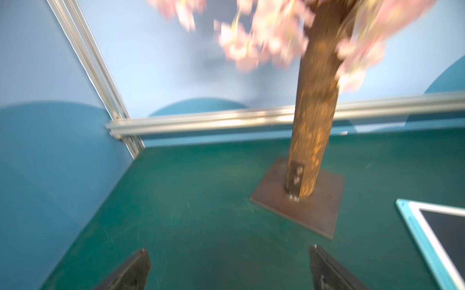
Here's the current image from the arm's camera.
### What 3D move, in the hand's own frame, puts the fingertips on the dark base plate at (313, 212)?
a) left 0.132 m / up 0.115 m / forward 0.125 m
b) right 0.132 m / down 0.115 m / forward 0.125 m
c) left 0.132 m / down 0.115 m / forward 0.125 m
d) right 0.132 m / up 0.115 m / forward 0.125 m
b

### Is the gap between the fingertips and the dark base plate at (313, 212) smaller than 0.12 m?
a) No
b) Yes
a

